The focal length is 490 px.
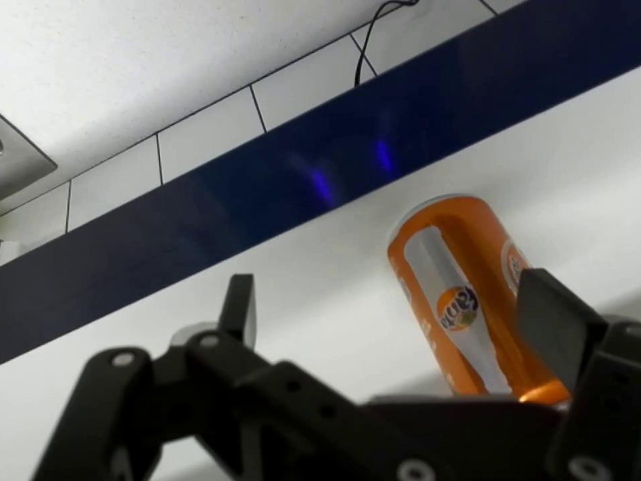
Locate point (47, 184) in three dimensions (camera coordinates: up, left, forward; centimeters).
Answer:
(11.1, 53.8, 93.3)

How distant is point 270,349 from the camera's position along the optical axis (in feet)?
0.972

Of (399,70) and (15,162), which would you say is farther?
(15,162)

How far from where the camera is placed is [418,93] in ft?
0.811

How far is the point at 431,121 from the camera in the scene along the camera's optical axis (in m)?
0.234

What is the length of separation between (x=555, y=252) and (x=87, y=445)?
0.958ft

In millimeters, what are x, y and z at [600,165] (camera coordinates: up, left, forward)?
(38, -140, 252)

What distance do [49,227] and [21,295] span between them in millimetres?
700

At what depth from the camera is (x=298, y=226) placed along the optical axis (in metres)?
0.227

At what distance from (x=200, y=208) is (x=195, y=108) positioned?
0.707 metres

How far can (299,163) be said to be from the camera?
0.820 feet

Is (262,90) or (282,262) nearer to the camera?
(282,262)

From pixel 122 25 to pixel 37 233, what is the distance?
41.4cm

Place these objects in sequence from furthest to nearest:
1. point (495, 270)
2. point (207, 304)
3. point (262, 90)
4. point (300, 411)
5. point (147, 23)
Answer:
1. point (262, 90)
2. point (147, 23)
3. point (207, 304)
4. point (495, 270)
5. point (300, 411)

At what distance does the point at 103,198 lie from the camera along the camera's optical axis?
2.850 feet

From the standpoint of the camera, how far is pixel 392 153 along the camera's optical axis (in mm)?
231

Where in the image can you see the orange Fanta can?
[454,288]

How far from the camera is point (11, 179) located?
2.960 ft
